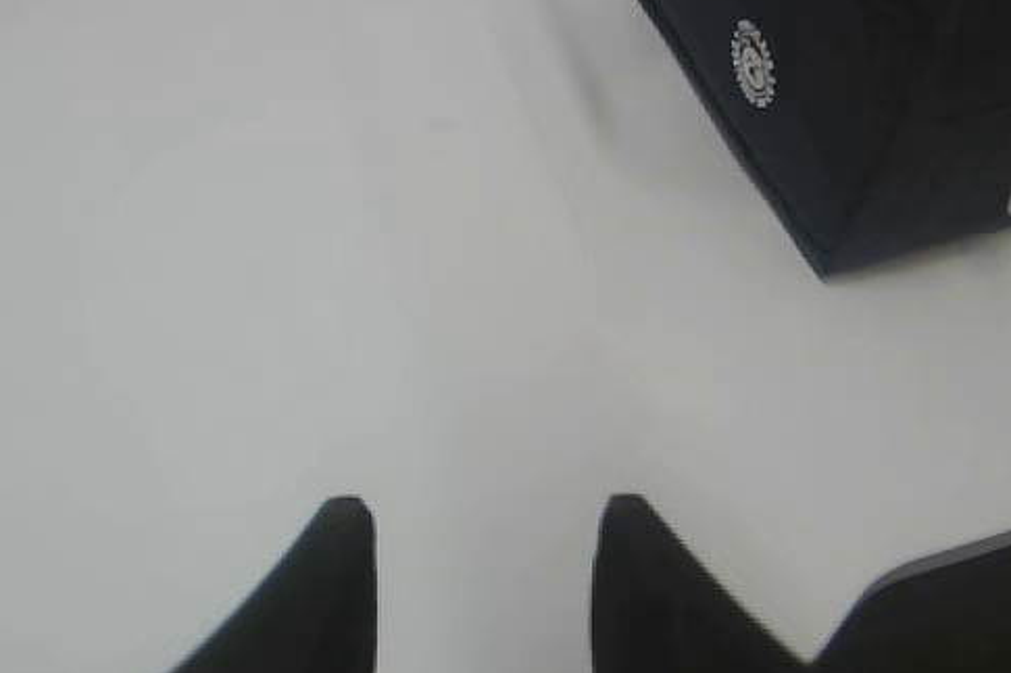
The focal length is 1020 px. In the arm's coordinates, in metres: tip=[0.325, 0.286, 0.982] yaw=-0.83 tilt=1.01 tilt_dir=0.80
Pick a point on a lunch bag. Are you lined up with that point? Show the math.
Lunch bag: pixel (901, 32)
Spot straight below the gripper: below the image
Error right in the image: about 0.127 m
Error up in the image: about 0.226 m
Image right, in the arm's axes = (cos(yaw), sin(yaw)) = (cos(-0.83), sin(-0.83)) = (0.675, -0.738)
Image up, in the arm's axes = (-sin(yaw), cos(yaw)) = (0.738, 0.675)
Move = error right * image right + error up * image up = 0.127 * (0.675, -0.738) + 0.226 * (0.738, 0.675) = (0.253, 0.059) m
Target = tip + move = (0.325, 0.286) + (0.253, 0.059) = (0.578, 0.345) m
Length of the move = sqrt(0.253^2 + 0.059^2) = 0.260 m
Lined up (within 0.02 m)? 0.260 >= 0.02, so no
